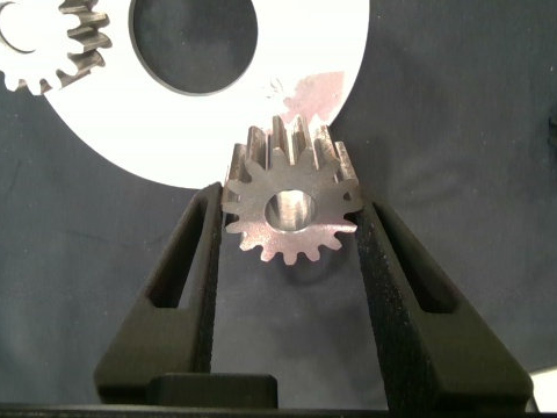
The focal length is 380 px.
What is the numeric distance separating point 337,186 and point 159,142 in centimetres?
9.4

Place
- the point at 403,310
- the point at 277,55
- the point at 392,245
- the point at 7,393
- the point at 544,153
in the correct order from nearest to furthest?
the point at 403,310 < the point at 392,245 < the point at 277,55 < the point at 544,153 < the point at 7,393

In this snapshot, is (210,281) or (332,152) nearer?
(210,281)

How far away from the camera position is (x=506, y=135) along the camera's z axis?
188 millimetres

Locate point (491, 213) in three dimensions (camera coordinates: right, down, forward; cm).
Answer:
(11.5, 0.2, 21.0)

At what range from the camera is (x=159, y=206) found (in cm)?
18.9

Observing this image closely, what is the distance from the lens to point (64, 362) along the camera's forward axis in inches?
9.44

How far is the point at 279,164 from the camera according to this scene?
4.03 inches

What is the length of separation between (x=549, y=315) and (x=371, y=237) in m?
0.22

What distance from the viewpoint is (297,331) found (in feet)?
0.80

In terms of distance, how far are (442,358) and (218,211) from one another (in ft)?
0.21

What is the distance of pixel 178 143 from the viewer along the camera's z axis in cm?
16.6

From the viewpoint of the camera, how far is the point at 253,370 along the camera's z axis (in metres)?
0.26

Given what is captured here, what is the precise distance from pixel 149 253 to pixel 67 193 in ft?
0.17

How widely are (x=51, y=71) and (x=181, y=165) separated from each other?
0.215 feet

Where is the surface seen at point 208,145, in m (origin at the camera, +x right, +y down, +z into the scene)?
(-0.032, -0.029, 0.168)

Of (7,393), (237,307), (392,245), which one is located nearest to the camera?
(392,245)

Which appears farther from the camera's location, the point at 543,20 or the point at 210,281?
the point at 543,20

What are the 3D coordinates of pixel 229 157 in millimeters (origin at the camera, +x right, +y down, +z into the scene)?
(-23, -24, 171)

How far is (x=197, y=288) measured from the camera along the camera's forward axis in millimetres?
79

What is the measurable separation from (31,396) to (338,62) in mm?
295

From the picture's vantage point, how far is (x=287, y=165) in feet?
0.34

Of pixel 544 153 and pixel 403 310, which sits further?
pixel 544 153
